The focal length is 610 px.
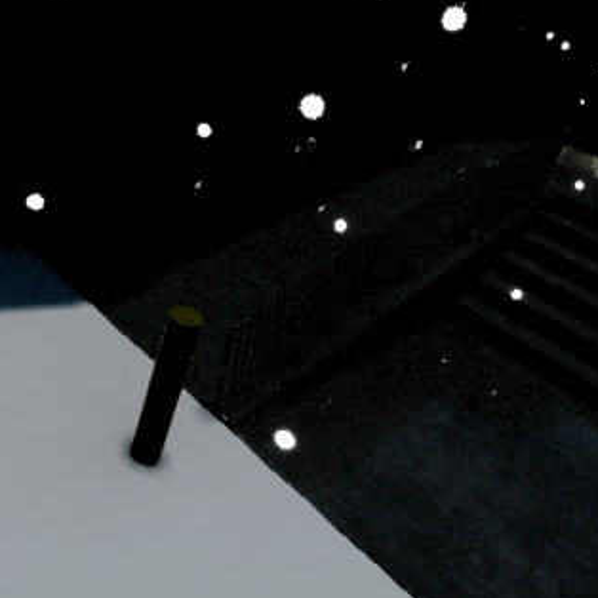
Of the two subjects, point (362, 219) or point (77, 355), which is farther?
point (362, 219)

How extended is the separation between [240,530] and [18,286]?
296 cm

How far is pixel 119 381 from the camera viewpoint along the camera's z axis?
4636 millimetres

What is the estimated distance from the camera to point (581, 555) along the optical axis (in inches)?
197

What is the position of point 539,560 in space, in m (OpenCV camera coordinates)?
(1.73, 1.92, 4.77)

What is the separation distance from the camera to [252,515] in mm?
4033

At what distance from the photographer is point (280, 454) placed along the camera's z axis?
4720mm

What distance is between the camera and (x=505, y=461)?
5.69 meters

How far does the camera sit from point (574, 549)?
501cm

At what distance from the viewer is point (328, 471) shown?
4.75 m

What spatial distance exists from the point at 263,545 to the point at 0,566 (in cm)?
154

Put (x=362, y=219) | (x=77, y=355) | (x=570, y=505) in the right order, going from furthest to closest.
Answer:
(x=362, y=219) > (x=570, y=505) > (x=77, y=355)

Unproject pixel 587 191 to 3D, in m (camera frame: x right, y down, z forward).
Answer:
(4.53, -1.73, 10.19)

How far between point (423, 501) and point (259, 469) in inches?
53.1

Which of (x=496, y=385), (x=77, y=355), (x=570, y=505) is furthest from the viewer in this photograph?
(x=496, y=385)

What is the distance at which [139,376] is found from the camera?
15.6 ft

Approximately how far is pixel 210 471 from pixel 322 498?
863 millimetres

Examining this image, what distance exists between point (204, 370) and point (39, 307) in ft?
5.01

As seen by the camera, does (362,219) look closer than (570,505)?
No

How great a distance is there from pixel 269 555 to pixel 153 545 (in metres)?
0.73

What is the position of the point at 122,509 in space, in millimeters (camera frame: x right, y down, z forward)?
(-1097, 1286, 3689)

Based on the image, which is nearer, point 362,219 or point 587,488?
point 587,488

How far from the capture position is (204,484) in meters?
4.09
